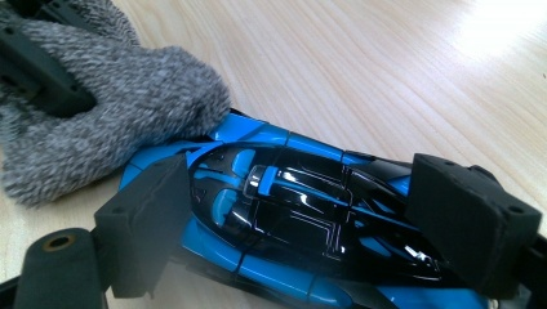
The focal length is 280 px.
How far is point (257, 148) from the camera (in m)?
0.12
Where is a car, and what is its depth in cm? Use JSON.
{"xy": [298, 234], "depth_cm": 9.3}
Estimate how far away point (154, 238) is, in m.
0.07
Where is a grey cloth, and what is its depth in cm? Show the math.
Location: (158, 92)
Edges: (66, 26), (125, 162)
Span in pixels = sqrt((125 - 66)^2 + (162 - 26)^2) = 148 px
Physical span: about 6.4 cm
Depth = focal length * physical span / span in pixels = 280 * 6.4 / 148 = 12.1 cm
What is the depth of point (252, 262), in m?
0.09
